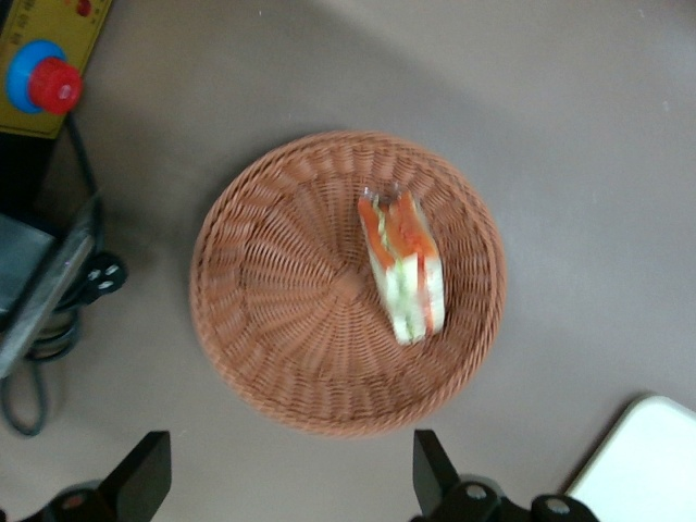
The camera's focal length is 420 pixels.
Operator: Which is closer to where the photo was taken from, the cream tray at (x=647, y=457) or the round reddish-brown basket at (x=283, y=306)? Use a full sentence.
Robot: Depth-wise, of the cream tray at (x=647, y=457) and the round reddish-brown basket at (x=283, y=306), the nearer is the round reddish-brown basket.
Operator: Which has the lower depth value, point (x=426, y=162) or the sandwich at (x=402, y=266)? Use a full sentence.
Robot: Out of point (x=426, y=162) and the sandwich at (x=402, y=266), closest to the camera is the sandwich at (x=402, y=266).
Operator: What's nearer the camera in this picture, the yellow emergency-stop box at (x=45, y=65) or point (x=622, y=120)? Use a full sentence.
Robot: From the camera's viewpoint, the closer of the yellow emergency-stop box at (x=45, y=65) and point (x=622, y=120) is the yellow emergency-stop box at (x=45, y=65).
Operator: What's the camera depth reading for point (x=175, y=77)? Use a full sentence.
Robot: The distance between the lens and point (x=175, y=77) is 389 mm.
